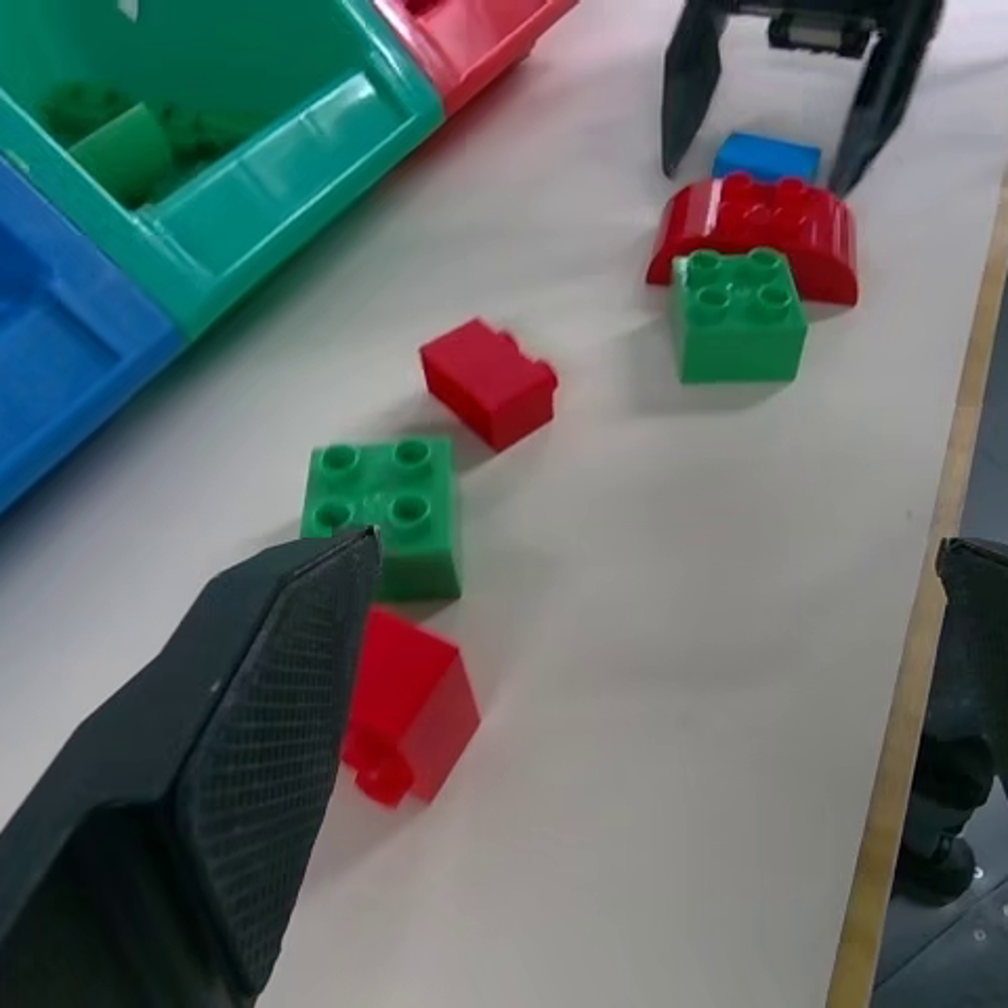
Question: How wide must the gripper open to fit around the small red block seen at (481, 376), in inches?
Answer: I'd put it at 1.0 in.

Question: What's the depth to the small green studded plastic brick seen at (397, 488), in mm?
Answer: It's roughly 187 mm from the lens.

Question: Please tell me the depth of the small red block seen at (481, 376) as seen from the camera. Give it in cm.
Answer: Around 21.7 cm.

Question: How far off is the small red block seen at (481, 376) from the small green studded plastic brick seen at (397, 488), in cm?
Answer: About 4.5 cm, straight-line.

